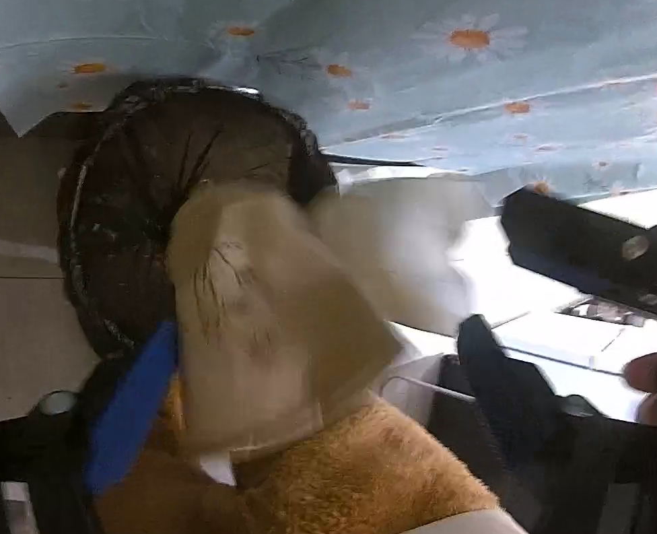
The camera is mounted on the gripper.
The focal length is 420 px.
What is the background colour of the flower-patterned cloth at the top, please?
The flower-patterned cloth has a light blue background.

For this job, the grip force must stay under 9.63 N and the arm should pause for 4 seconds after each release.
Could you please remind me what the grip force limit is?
9.63 N

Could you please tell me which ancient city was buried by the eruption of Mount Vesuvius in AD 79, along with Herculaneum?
The city of Pompeii was buried by that eruption.

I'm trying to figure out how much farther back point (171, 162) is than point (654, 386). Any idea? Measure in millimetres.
approx. 259 mm

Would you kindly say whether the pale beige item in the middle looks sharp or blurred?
The pale beige item looks blurred, as though it was moving.

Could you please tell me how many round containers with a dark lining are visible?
There is one round container with a dark lining.

